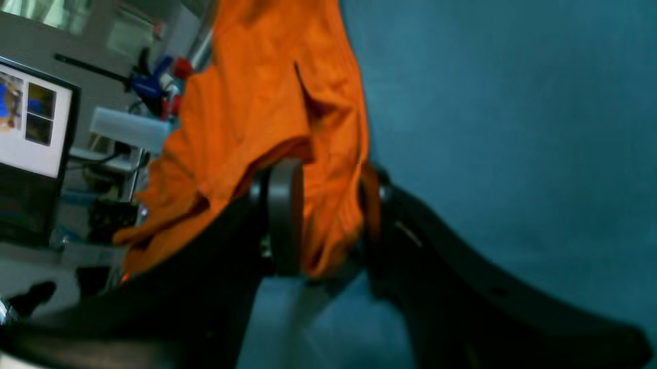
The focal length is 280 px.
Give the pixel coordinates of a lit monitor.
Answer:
(32,123)

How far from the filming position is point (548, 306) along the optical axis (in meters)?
0.05

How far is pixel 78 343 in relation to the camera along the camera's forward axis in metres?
0.04

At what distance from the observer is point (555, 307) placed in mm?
49
